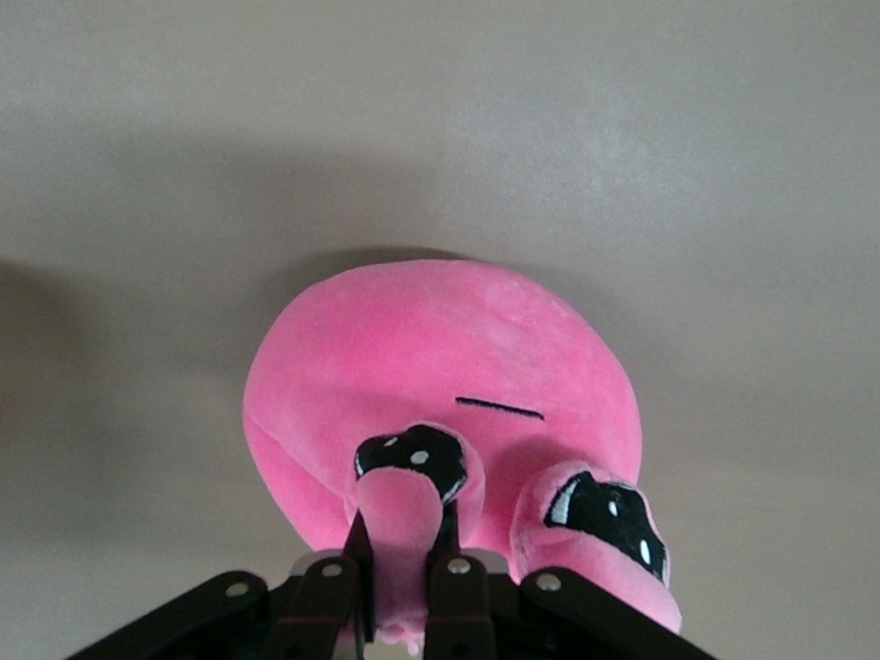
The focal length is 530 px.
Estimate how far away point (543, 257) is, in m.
0.296
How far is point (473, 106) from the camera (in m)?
0.273
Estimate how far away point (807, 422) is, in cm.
32.7
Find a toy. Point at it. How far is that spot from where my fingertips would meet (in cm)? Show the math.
Where the fingertips would meet: pixel (408, 525), depth: about 16.4 cm
Toy: pixel (462, 354), depth: about 19.6 cm
Forward = object depth - fingertip depth = 19.6 - 16.4 = 3.2 cm
Right of the fingertips: about 1.8 cm
Down from the fingertips: about -5.2 cm
Total distance = sqrt(forward^2 + right^2 + down^2) = sqrt(3.2^2 + 1.8^2 + (-5.2)^2) = 6.4 cm
